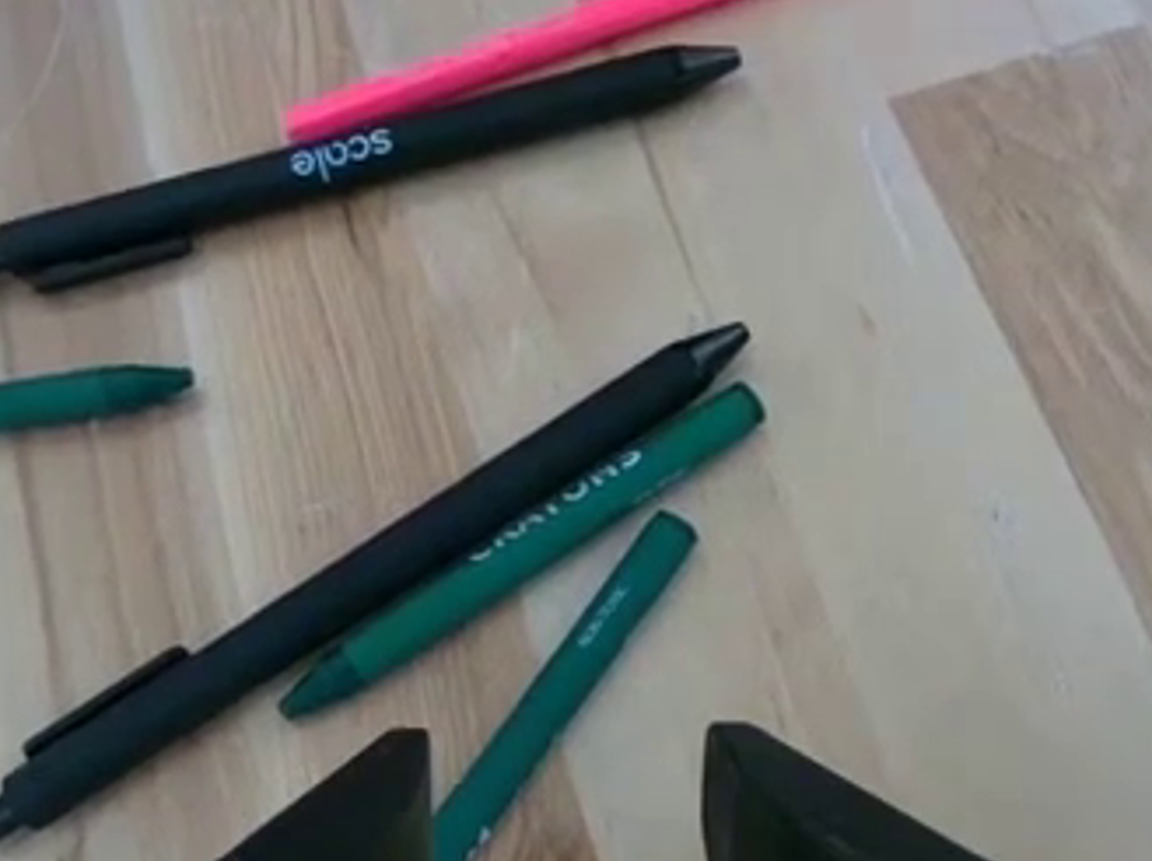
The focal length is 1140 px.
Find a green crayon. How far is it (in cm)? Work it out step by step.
Position in the image: (551, 533)
Edges: (284, 712), (755, 396)
Span in the image = √((755 - 284)² + (712 - 396)²) = 567 px
Actual span ≈ 8.8 cm
Distance from the camera = focal length · actual span / span in the image = 1140 · 8.8 / 567 = 17.7 cm
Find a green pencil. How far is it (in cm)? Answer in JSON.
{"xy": [99, 393], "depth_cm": 19.4}
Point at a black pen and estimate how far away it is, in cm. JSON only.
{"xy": [131, 229], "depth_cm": 20.3}
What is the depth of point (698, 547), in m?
0.178
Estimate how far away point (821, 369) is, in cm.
18.5
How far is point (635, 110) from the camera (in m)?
0.205
